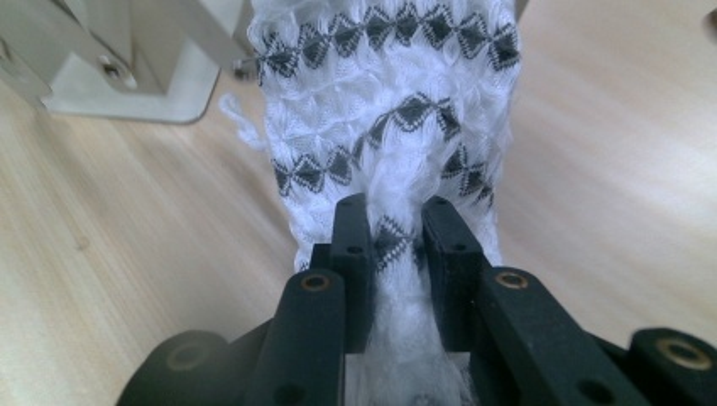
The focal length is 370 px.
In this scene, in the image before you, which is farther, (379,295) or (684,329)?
(684,329)

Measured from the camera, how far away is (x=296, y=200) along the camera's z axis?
12.2 cm

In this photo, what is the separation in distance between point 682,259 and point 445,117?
14.6 cm

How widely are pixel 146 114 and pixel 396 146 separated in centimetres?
15.1

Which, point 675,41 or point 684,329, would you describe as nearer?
point 684,329

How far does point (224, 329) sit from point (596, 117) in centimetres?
21.0

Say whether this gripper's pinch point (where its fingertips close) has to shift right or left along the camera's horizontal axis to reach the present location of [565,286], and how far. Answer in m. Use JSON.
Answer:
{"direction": "right", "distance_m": 0.079}

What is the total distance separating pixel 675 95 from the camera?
8.07 inches

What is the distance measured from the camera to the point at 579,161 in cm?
18.3

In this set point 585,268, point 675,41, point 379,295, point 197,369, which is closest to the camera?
point 197,369

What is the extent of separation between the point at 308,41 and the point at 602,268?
0.151 m

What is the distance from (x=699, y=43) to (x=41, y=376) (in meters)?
0.375

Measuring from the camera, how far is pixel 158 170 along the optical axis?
0.173 meters

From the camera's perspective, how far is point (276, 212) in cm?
16.5

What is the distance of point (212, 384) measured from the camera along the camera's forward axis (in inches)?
2.06

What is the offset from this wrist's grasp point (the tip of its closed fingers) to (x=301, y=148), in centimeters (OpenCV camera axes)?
(-2.7, -2.4, 0.7)

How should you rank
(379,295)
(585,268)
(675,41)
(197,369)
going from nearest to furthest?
1. (197,369)
2. (379,295)
3. (585,268)
4. (675,41)

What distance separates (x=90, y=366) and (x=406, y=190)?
0.444 ft

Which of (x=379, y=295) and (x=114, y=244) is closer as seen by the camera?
(x=379, y=295)

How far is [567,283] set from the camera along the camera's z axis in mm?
155

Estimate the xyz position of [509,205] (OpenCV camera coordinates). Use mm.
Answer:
(70, 1, 170)

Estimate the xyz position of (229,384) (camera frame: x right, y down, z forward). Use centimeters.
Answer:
(-1.9, 2.7, 5.5)

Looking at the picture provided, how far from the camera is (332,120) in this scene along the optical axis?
0.371 ft

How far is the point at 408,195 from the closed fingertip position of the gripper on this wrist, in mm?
24

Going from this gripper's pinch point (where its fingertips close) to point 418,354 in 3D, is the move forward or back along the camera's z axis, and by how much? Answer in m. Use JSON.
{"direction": "back", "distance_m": 0.033}

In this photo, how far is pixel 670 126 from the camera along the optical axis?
0.195 metres

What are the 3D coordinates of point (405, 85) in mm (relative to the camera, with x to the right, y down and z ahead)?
(13, -31, 99)
